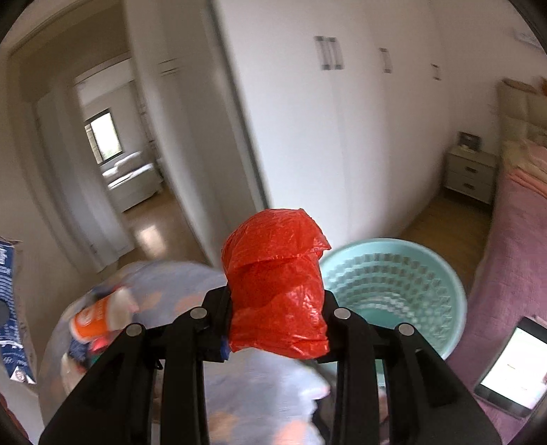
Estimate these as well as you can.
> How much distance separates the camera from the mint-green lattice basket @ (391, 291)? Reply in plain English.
The mint-green lattice basket @ (391, 291) lies at roughly 0.407 metres from the camera.
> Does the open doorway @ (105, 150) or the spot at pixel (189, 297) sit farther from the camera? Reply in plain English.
Of the open doorway @ (105, 150) and the spot at pixel (189, 297), the one with the larger depth is the open doorway @ (105, 150).
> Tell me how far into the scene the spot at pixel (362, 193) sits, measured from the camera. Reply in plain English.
The camera depth at the spot at pixel (362, 193) is 0.890 metres.
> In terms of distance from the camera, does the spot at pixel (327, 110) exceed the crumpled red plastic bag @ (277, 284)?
Yes.
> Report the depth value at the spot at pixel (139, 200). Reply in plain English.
The z-distance from the camera to the spot at pixel (139, 200) is 3.238 metres.
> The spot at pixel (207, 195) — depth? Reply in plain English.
Measured from the camera, the spot at pixel (207, 195) is 1.127 metres away.
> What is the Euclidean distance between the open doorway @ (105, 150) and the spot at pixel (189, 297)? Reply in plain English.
The real-world distance between the open doorway @ (105, 150) and the spot at pixel (189, 297) is approximately 5.286 metres.
